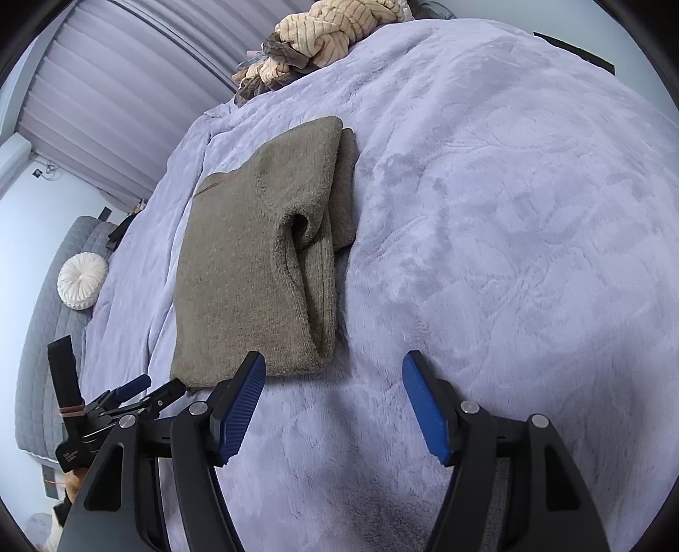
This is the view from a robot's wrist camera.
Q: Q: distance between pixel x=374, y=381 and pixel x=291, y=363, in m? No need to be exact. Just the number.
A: 0.05
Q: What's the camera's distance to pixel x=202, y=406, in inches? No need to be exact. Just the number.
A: 3
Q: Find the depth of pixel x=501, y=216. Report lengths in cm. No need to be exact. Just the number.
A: 11
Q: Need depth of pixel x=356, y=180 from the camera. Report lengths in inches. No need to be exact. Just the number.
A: 8
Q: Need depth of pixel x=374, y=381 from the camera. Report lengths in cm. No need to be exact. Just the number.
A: 13
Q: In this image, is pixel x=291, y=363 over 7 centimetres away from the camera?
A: yes
